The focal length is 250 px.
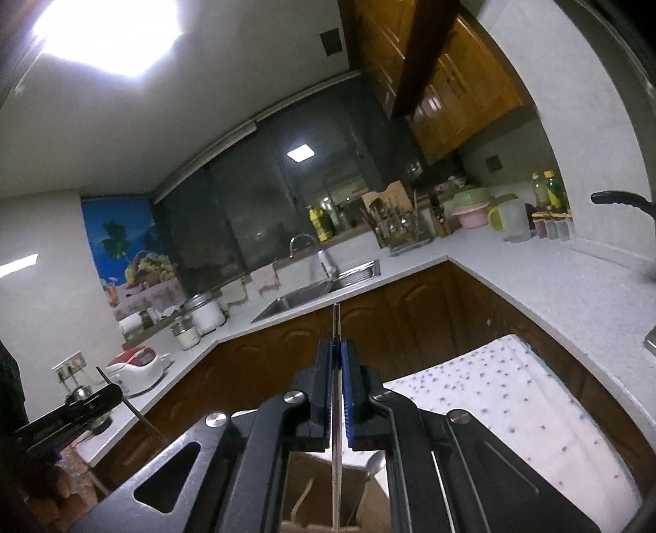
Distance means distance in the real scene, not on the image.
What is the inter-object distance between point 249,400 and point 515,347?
62.68 inches

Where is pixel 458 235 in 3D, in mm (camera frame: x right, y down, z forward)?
(745, -274, 1351)

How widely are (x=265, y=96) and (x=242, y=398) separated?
2198 millimetres

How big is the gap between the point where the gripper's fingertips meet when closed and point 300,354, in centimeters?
131.3

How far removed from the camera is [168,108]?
3.580 feet

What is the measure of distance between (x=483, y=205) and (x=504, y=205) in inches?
18.51

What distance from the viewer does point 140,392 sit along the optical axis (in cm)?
93.4

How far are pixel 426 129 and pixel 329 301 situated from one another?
1191 millimetres

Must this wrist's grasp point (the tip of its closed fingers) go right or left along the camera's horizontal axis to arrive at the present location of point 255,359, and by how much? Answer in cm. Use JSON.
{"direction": "left", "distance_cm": 47.1}

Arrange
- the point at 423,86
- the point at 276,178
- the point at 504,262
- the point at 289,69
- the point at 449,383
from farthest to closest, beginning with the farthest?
the point at 276,178, the point at 289,69, the point at 423,86, the point at 504,262, the point at 449,383

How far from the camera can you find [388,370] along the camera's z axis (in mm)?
1321

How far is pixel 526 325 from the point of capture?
47.5cm

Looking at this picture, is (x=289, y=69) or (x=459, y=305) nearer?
(x=459, y=305)

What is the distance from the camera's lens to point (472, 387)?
0.396 meters

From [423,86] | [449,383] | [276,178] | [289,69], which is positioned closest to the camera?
[449,383]

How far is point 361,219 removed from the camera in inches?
67.92

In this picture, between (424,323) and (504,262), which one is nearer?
(504,262)

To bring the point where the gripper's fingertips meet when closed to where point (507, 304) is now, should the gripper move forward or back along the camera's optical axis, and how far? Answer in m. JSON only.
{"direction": "forward", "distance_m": 0.451}

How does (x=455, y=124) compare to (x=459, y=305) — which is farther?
(x=459, y=305)

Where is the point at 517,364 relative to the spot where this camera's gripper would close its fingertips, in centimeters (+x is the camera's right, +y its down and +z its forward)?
(35.6, 12.5, 24.5)

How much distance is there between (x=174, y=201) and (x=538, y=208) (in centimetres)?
279.8

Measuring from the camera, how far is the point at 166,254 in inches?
81.62

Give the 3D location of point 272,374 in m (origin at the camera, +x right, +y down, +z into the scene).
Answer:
(-0.368, 0.571, 1.445)

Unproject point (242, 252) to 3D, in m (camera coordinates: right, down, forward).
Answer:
(-0.769, -0.244, 2.057)

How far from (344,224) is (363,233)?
0.164m

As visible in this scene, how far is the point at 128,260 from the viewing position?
160.0 centimetres

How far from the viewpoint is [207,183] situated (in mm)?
1969
